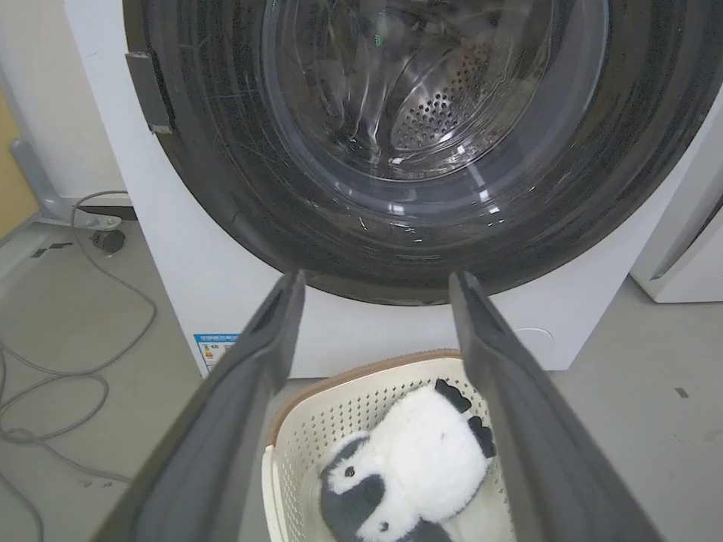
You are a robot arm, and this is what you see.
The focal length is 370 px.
Let me know how far beyond the door @ <205, 165> the surface at <263, 266> sits along the viewing direction. No need to be exact. Answer: ~11 cm.
Which object has the greater depth, the surface at <341, 121> or the surface at <333, 411>? Answer: The surface at <333, 411>.
Please compare the surface at <258, 266> and the surface at <465, 61> and say which is nearer to the camera. Answer: The surface at <465, 61>.
